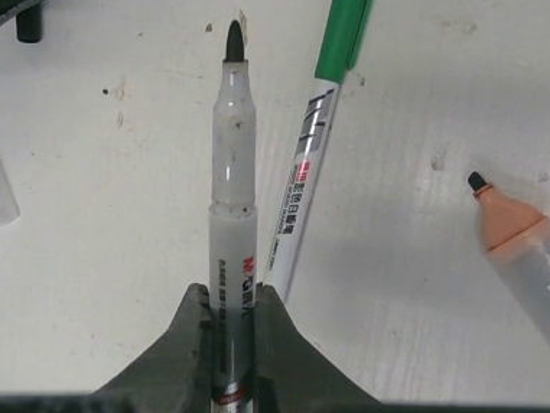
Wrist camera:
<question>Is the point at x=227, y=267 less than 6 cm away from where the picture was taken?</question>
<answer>no</answer>
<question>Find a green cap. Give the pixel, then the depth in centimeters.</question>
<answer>x=345, y=23, 21.6 cm</answer>
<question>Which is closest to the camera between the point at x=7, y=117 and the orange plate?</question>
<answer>No orange plate in view, so I can't say.</answer>
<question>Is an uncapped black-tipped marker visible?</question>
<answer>yes</answer>
